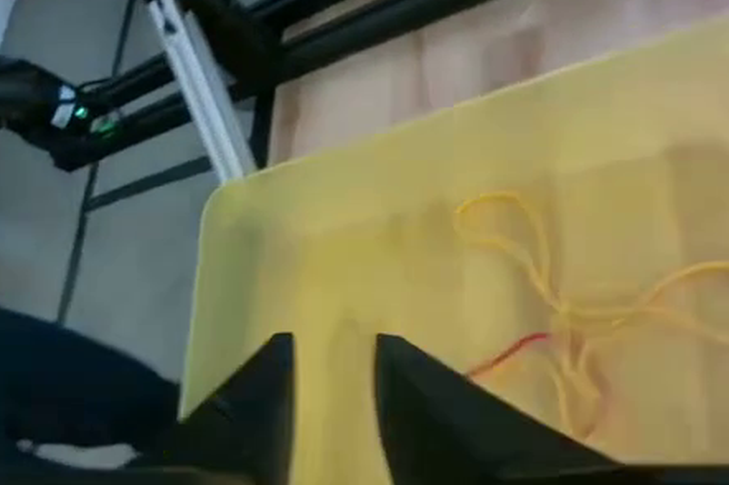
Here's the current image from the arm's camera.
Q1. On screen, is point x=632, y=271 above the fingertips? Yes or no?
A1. yes

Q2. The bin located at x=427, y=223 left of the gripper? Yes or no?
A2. no

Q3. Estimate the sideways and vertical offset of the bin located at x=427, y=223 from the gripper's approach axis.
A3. 63 millimetres to the right / 23 millimetres down

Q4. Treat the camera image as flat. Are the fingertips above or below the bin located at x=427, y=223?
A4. below

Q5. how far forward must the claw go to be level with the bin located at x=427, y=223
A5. 191 millimetres

